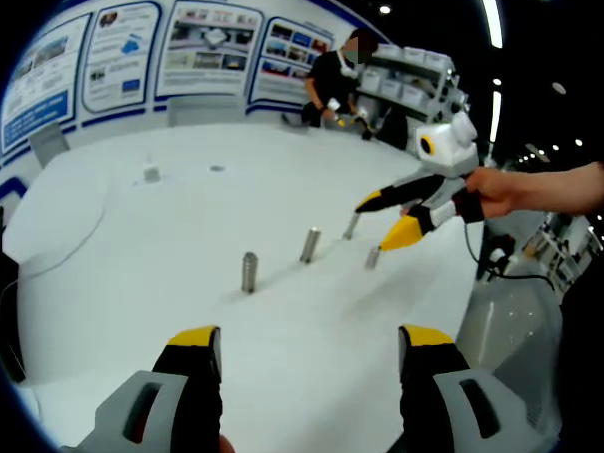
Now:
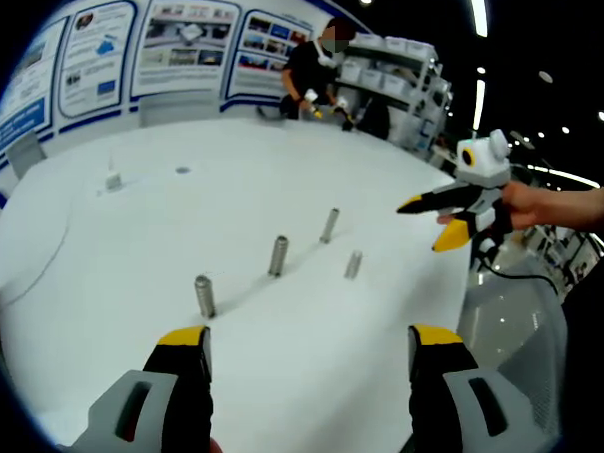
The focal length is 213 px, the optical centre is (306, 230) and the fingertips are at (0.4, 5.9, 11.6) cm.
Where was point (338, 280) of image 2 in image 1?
[360, 271]
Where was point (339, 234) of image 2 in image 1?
[360, 232]
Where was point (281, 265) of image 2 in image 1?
[312, 253]
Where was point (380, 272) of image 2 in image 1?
[396, 266]
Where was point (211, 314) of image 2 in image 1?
[250, 290]
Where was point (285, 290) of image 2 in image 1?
[314, 276]
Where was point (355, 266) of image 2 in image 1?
[374, 259]
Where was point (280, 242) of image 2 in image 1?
[313, 232]
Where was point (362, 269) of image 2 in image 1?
[381, 262]
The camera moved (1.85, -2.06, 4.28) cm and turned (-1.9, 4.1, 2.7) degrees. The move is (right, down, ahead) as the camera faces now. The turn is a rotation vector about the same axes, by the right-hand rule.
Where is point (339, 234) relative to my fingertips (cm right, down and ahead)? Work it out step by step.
In image 1: (360, 232)
Lens distortion: small
Corrected for the turn = (360, 232) rotated by (1.9, -4.1, -2.7) degrees = (344, 223)
Parallax in y = 223 - 234 = -11 px
Pixels from centre = 223 - 230 = -7 px
Depth = (focal length · move down - pixels from centre · move ahead) / parallax = (213 · (-2.06) - (-7) · 4.28) / (-11) = (-438.78 - (-29.96)) / (-11) = -408.82 / (-11) = 37.2 cm
Right of the camera = (x - centre x) · depth / focal length = (339 - 306) · 37.2 / 213 = 5.8 cm
Down from the camera = (y - centre y) · depth / focal length = (234 - 230) · 37.2 / 213 = 0.7 cm
Offset = (right, down, depth) - fingertips = (5.8, 0.7, 37.2) - (0.4, 5.9, 11.6) = (5.4, -5.2, 25.6) cm
Between the fingers? no
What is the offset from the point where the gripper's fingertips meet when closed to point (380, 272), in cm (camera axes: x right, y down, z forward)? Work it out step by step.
In image 1: (396, 266)
Lens distortion: small
Corrected for the turn = (396, 266) rotated by (1.9, -4.1, -2.7) degrees = (380, 254)
Parallax in y = 254 - 272 = -18 px
Pixels from centre = 254 - 230 = 24 px
Depth = (focal length · move down - pixels from centre · move ahead) / parallax = (213 · (-2.06) - 24 · 4.28) / (-18) = (-438.78 - 102.72) / (-18) = -541.5 / (-18) = 30.1 cm
Right of the camera ≈ 11.1 cm
Down from the camera ≈ 6.4 cm
Offset = (right, down, depth) - fingertips = (11.1, 6.4, 30.1) - (0.4, 5.9, 11.6) = (10.7, 0.5, 18.5) cm
Between the fingers? no
